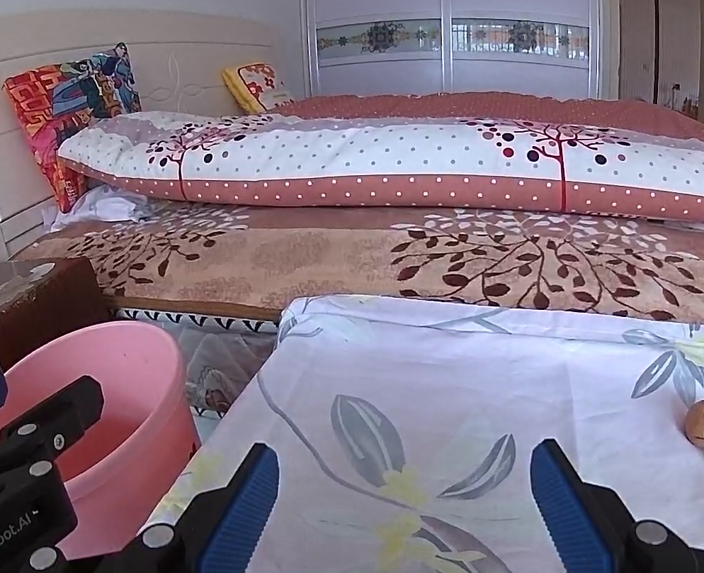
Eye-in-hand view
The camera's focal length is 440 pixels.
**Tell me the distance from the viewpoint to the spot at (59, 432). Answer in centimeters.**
Approximately 11.8cm.

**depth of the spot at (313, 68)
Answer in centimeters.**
It's roughly 253.9cm from the lens.

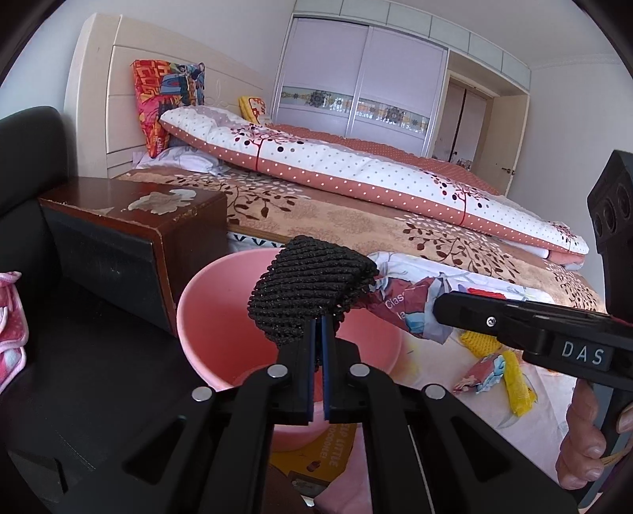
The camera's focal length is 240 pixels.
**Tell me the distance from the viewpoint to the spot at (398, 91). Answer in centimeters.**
Approximately 200.9cm.

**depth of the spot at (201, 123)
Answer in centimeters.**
It's roughly 58.0cm from the lens.

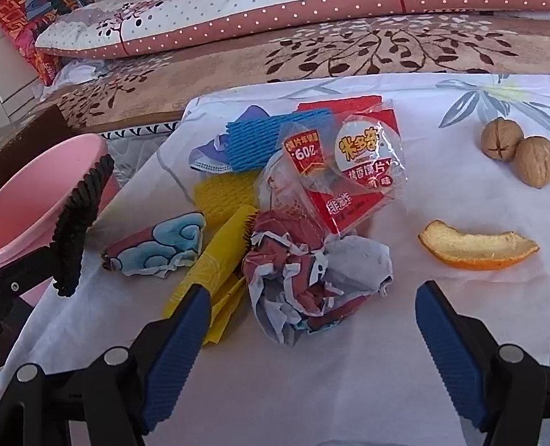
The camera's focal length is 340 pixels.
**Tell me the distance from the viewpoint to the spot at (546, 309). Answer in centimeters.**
Approximately 13.1cm.

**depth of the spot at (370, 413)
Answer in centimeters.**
It's roughly 12.9cm from the lens.

